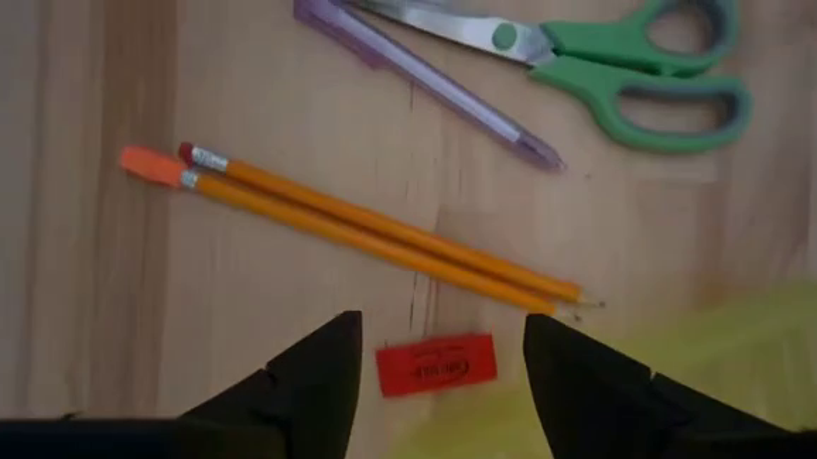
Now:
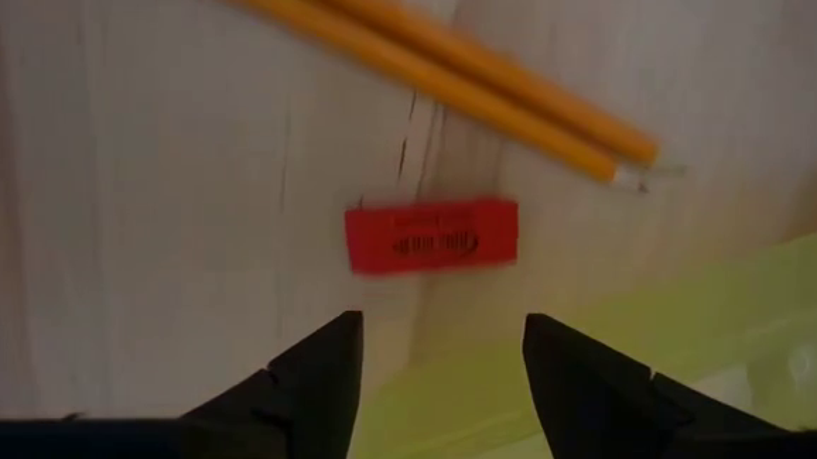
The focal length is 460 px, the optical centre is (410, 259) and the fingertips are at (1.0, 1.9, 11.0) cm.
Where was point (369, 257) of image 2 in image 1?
[394, 383]
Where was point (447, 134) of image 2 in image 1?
[439, 296]
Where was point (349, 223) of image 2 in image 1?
[379, 359]
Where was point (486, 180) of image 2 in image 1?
[470, 323]
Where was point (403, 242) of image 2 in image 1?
[417, 370]
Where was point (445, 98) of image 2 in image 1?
[435, 274]
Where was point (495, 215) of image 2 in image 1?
[477, 345]
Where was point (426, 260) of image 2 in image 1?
[434, 383]
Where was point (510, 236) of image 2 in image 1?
[490, 359]
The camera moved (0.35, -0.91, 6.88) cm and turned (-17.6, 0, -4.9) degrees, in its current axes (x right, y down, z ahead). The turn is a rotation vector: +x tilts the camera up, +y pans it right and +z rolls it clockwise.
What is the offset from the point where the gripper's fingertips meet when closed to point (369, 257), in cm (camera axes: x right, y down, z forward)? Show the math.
Match in image 1: (394, 383)
Lens distortion: small
With the camera's turn undone = (394, 383) rotated by (17.6, 0, 4.9) degrees = (390, 237)
Disparity in x = 390 - 369 = 21 px
Pixels from centre = 390 - 410 = -20 px
Depth = (focal length * move right - pixels from centre * move ahead) / disparity = (460 * 0.35 - (-20) * 6.88) / 21 = (161 - (-137.6)) / 21 = 298.6 / 21 = 14.2 cm
Right of the camera = (x - centre x) * depth / focal length = (369 - 410) * 14.2 / 460 = -1.3 cm
Down from the camera = (y - centre y) * depth / focal length = (257 - 259) * 14.2 / 460 = -0.1 cm
From the fingertips = (right, down, depth) - fingertips = (-1.3, -0.1, 14.2) - (1.0, 1.9, 11.0) = (-2.3, -2.0, 3.2) cm
Between the fingers? no
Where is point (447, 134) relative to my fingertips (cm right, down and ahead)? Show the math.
Match in image 1: (439, 296)
Lens distortion: small
With the camera's turn undone = (439, 296) rotated by (17.6, 0, 4.9) degrees = (442, 155)
Disparity in y = 155 - 134 = 21 px
Pixels from centre = 155 - 259 = -104 px
Depth = (focal length * move down - pixels from centre * move ahead) / disparity = (460 * (-0.91) - (-104) * 6.88) / 21 = (-418.6 - (-715.52)) / 21 = 296.92 / 21 = 14.1 cm
Right of the camera = (x - centre x) * depth / focal length = (447 - 410) * 14.1 / 460 = 1.1 cm
Down from the camera = (y - centre y) * depth / focal length = (134 - 259) * 14.1 / 460 = -3.8 cm
From the fingertips = (right, down, depth) - fingertips = (1.1, -3.8, 14.1) - (1.0, 1.9, 11.0) = (0.1, -5.7, 3.1) cm
Between the fingers? no
